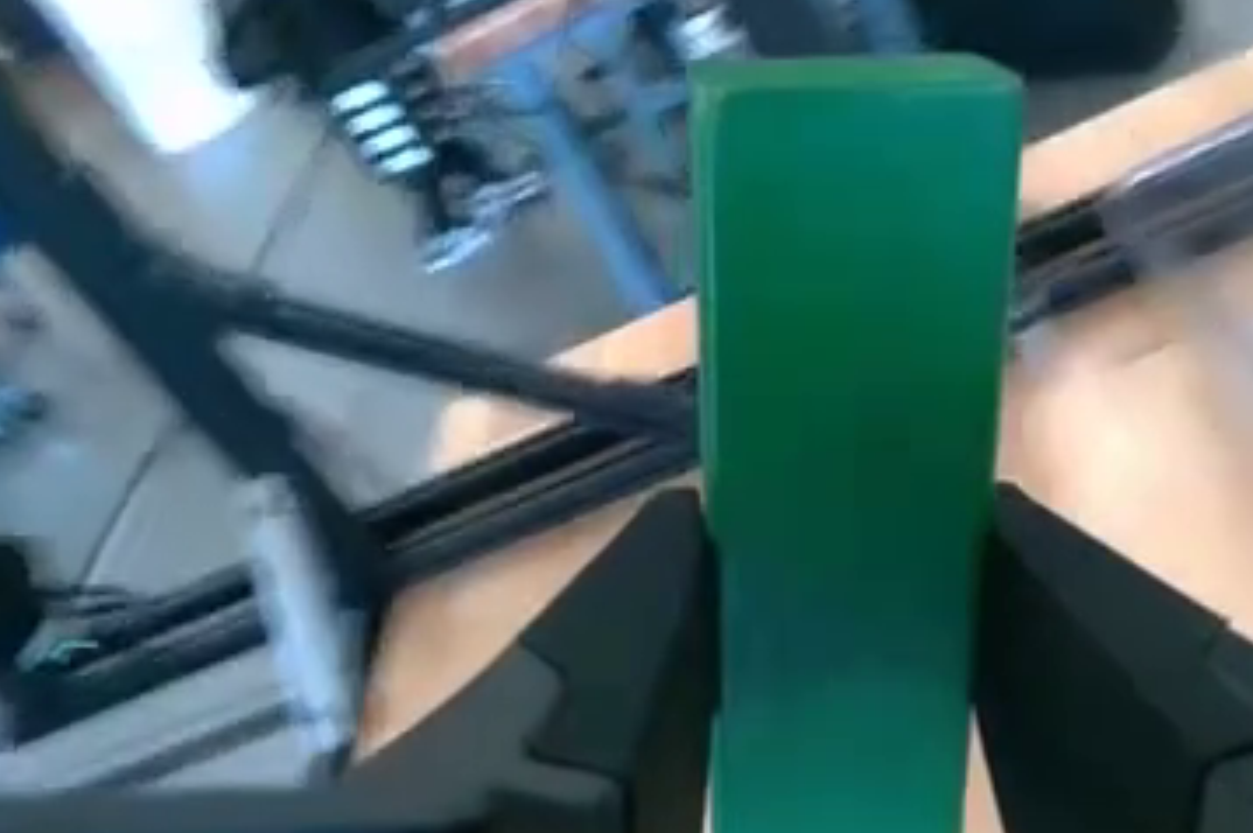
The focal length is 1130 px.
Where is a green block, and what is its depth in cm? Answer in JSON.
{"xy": [855, 148], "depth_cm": 7.9}
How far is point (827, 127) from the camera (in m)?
0.079
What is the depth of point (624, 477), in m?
0.640
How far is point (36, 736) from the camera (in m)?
0.700
